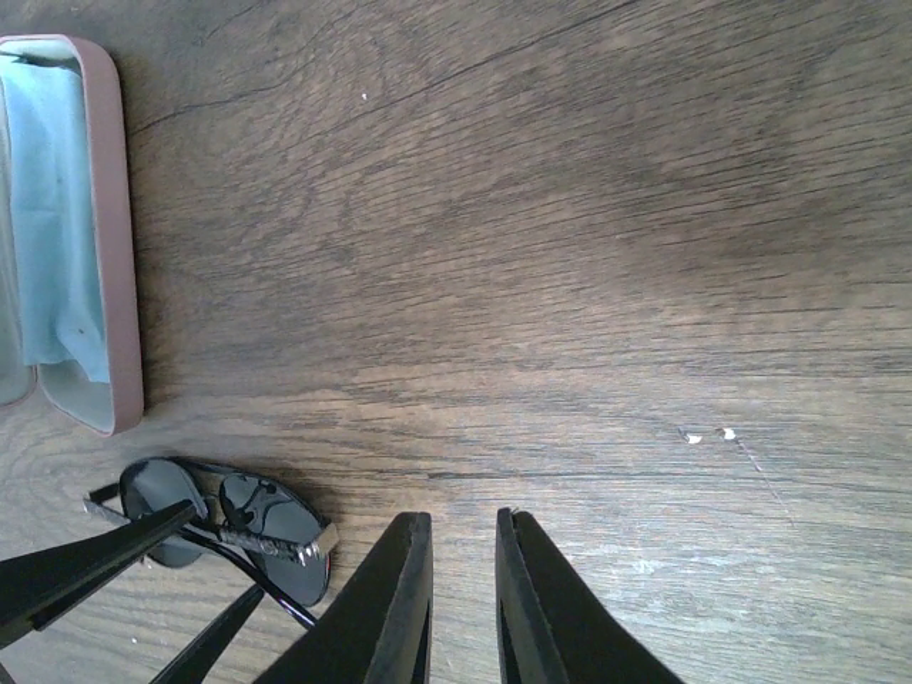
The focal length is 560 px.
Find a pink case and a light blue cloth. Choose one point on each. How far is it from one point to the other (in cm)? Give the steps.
Pink case: pixel (103, 406), depth ≈ 24.9 cm
Light blue cloth: pixel (61, 314), depth ≈ 25.4 cm
Offset across the image ≈ 4.8 cm
Depth offset = 25.4 − 24.9 = 0.5 cm
Total distance = √(offset across the image² + depth offset²) = √(4.8² + 0.5²) = 4.8 cm
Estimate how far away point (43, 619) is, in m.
0.19
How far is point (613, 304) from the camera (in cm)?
13.8
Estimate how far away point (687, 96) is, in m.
0.12
